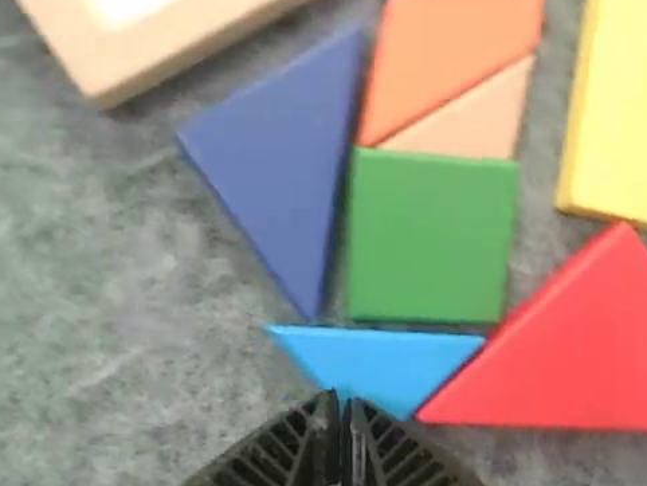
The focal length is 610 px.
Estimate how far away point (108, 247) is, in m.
0.13
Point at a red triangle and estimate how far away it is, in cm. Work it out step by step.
Location: (608, 351)
Edges: (596, 428), (604, 232)
Apparent size = √((604 - 596)² + (428 - 232)²) = 196 px
True size ≈ 4.5 cm
Depth = focal length × true size / apparent size = 610 × 4.5 / 196 = 14.0 cm
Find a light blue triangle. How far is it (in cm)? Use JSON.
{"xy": [391, 368], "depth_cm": 13.0}
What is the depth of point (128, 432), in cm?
12.6
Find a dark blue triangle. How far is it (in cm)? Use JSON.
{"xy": [269, 147], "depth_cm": 12.7}
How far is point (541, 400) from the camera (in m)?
0.14
